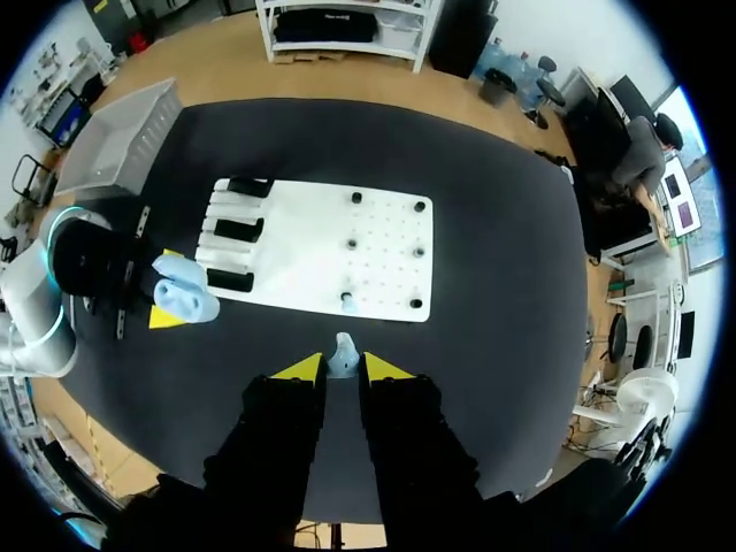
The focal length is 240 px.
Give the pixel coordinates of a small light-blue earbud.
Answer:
(342, 350)

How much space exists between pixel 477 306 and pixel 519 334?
3.48 inches

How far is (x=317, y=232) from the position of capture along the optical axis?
284 millimetres

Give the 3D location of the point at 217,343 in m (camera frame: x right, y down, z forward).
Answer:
(-0.164, 0.091, 0.255)

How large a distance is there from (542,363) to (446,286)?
221 mm

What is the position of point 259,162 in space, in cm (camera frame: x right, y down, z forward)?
(-13.1, -15.0, 30.4)

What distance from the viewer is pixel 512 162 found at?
33.8 centimetres

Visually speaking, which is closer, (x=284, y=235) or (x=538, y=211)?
(x=284, y=235)

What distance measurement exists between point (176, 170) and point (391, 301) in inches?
15.16

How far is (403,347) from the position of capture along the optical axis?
0.269 meters

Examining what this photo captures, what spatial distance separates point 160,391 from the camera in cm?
23.1

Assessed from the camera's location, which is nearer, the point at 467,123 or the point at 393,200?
the point at 393,200

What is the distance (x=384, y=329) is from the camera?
27.2 centimetres

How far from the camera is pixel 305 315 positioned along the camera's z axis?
269 millimetres

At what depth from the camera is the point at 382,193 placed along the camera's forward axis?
30.0 centimetres

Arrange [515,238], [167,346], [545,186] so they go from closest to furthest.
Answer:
[167,346]
[515,238]
[545,186]

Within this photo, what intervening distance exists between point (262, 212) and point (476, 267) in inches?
11.23

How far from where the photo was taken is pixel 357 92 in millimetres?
1265
